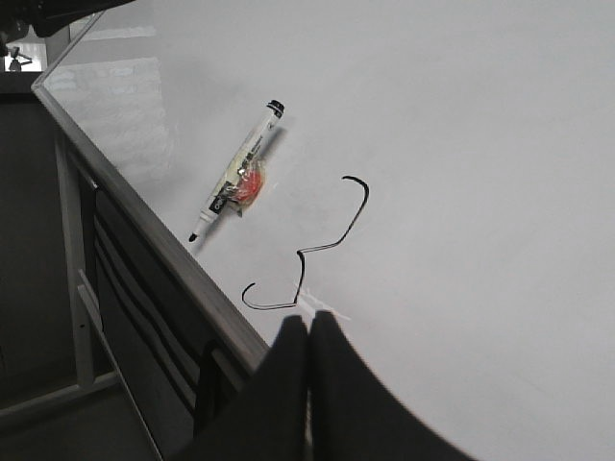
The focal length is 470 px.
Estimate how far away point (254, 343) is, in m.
0.327
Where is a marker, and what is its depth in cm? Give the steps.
Position in the image: (227, 184)
Endpoints: (192, 241), (278, 102)
Size in the image = sqrt((278 - 192)^2 + (241 - 102)^2) = 163 px
Physical size ≈ 13.7 cm
Depth = focal length * physical size / size in the image = 470 * 13.7 / 163 = 39.5 cm
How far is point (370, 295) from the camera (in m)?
0.304
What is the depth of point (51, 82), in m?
0.781
